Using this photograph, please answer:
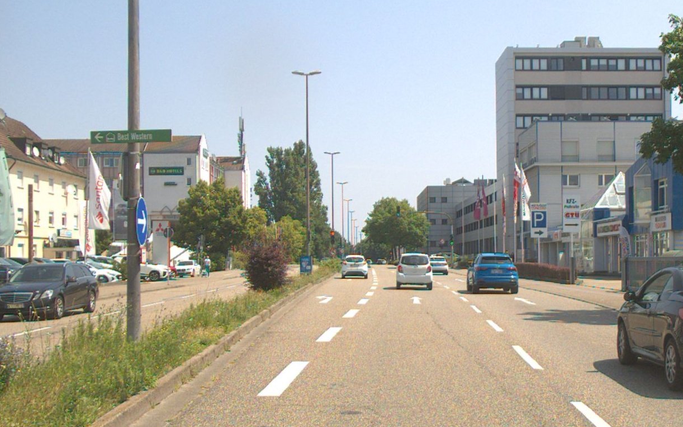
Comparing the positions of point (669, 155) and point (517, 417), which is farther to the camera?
point (669, 155)

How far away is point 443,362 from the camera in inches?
525

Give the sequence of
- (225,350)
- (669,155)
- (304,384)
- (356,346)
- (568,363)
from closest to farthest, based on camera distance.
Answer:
(304,384) < (568,363) < (225,350) < (356,346) < (669,155)

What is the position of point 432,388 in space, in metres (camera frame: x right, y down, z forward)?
(1.08, 1.98, 10.65)

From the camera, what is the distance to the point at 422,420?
8.65m

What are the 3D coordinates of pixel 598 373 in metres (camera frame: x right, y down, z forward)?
(3.49, 2.07, 11.97)

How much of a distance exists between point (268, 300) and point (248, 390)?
14.4m

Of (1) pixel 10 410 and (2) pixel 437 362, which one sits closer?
(1) pixel 10 410

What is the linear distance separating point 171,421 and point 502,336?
999cm

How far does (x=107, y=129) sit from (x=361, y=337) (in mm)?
7393

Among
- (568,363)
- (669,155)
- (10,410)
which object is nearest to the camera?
(10,410)

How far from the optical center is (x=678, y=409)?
29.7ft

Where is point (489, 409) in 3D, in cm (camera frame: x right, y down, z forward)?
(152, 194, 918)

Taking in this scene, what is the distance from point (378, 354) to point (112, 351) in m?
5.30

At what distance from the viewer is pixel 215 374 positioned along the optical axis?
12092 millimetres

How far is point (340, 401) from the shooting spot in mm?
9762

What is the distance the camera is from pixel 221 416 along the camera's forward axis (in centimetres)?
892

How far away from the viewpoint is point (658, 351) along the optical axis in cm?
1081

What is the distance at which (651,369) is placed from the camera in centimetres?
1166

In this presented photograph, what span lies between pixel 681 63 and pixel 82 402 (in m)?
19.2

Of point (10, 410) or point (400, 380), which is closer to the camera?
point (10, 410)

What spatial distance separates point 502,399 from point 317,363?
13.4ft

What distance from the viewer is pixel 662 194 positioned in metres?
53.0
